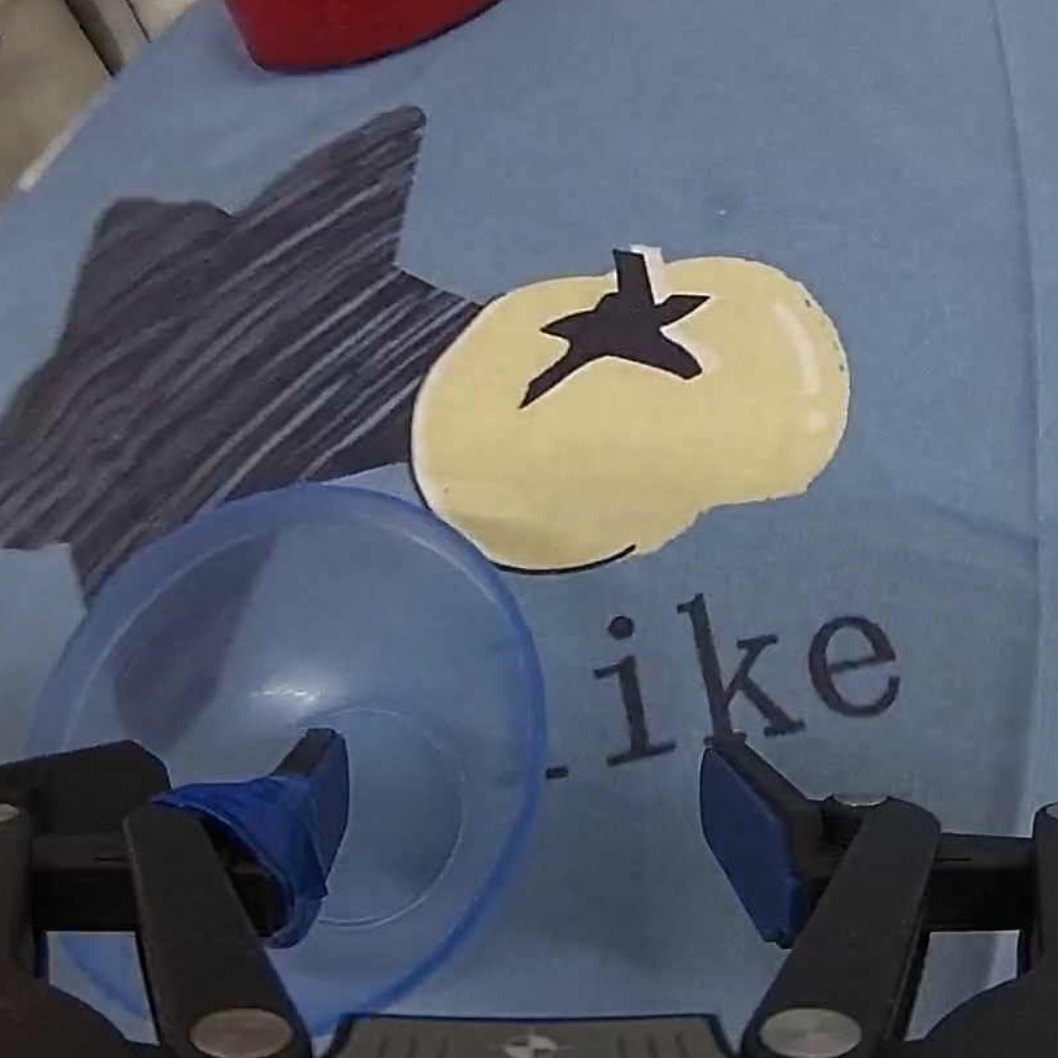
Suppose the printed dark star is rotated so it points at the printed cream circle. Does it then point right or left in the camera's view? Right.
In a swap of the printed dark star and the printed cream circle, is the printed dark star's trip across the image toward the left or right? Right.
